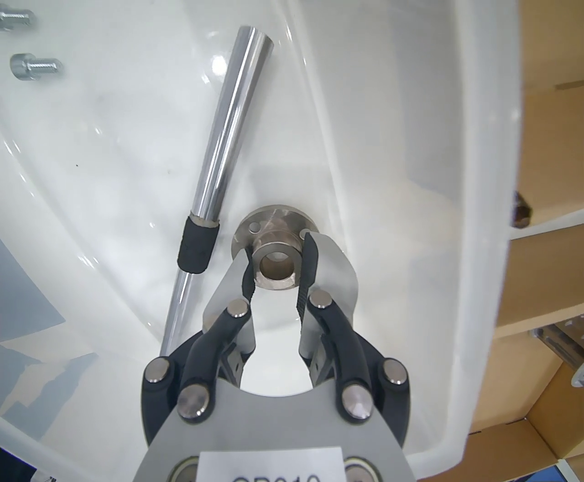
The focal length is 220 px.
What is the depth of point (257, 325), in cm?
18.4
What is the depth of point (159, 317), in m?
0.174
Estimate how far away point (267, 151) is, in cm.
12.3
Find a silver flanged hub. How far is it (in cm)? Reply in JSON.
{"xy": [272, 230], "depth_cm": 12.8}
